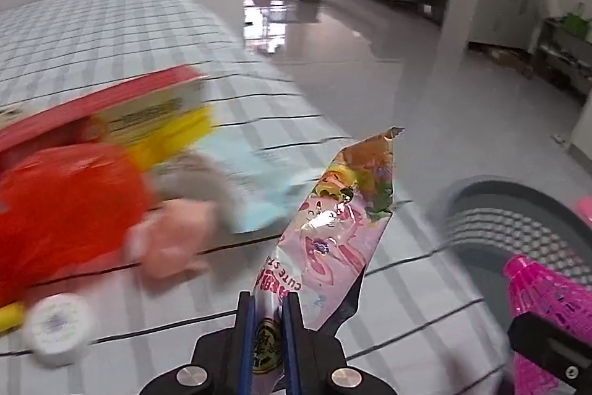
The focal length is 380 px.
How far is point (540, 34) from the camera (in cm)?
289.9
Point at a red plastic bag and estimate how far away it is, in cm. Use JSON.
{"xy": [70, 202], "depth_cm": 18.2}
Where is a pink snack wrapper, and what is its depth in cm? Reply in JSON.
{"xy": [331, 238], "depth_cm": 14.5}
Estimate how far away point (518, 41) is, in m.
3.13
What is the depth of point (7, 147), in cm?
22.6
